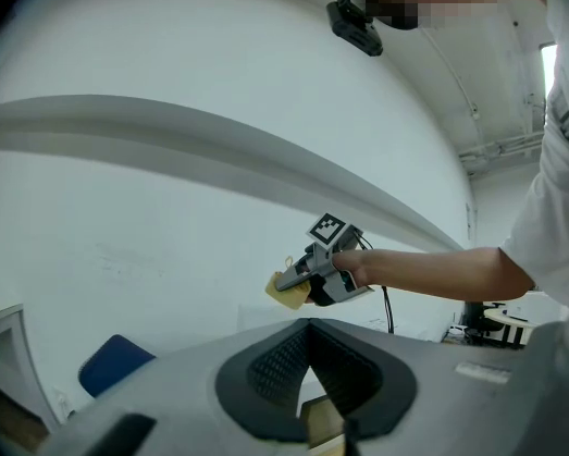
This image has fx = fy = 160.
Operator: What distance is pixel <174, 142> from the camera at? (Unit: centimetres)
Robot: 50.6
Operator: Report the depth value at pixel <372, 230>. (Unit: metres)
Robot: 0.816
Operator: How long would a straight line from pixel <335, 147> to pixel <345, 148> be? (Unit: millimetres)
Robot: 51
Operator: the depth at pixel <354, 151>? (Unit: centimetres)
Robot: 59.6
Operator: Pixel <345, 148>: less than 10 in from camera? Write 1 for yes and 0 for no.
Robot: 0
